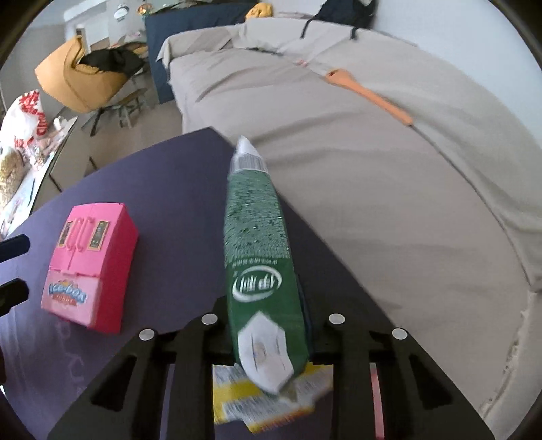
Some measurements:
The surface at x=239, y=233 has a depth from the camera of 9.8 cm.
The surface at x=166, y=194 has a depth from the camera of 22.1 cm.
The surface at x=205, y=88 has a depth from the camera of 58.1 cm.
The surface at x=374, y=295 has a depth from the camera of 21.2 cm.
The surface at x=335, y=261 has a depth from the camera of 19.7 cm.
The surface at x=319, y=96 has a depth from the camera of 51.6 cm.
